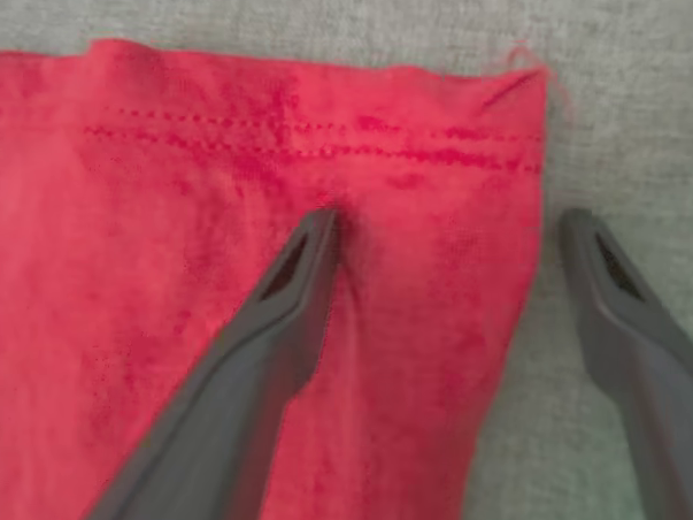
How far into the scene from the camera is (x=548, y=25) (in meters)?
0.097

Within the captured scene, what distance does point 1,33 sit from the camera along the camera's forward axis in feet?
0.520

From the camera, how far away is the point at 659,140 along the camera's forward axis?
0.288ft

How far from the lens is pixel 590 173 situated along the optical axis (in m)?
0.092

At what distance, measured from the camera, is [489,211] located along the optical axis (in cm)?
9.4

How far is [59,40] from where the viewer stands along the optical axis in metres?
0.150
